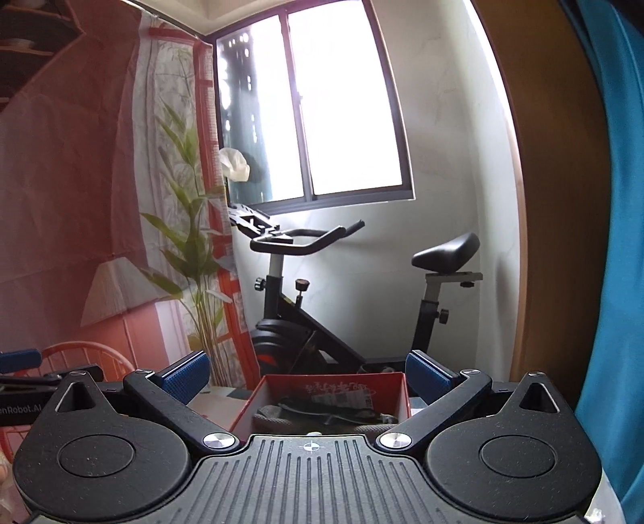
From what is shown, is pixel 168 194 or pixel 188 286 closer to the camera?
pixel 168 194

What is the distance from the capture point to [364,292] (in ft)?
4.317

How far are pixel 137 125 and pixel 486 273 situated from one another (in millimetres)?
1250

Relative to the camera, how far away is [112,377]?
0.531 metres

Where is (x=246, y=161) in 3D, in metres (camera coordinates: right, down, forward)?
(-0.346, -0.661, 1.531)

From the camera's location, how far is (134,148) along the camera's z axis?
0.599m

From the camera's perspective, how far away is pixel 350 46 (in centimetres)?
118.7

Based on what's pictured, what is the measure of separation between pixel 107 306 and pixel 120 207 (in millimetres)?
227

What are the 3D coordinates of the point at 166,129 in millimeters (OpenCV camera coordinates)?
(-407, -429, 699)

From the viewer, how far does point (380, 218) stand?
4.024 ft

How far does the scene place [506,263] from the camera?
2.424 feet

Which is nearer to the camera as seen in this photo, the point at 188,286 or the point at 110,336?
the point at 110,336

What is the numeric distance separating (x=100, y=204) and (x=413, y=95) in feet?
3.955

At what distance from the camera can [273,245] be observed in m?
0.884

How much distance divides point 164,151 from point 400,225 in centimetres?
93.3

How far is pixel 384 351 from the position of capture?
1.340 metres

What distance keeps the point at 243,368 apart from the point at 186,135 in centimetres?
79.6

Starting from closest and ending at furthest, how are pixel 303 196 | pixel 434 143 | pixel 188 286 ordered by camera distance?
pixel 188 286 → pixel 434 143 → pixel 303 196

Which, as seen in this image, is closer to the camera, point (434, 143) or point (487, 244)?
point (487, 244)

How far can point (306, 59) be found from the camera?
50.09 inches

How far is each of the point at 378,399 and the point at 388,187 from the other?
1.034 metres

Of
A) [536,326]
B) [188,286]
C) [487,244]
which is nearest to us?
[536,326]

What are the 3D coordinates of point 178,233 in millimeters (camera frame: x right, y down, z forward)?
(-363, -133, 766)
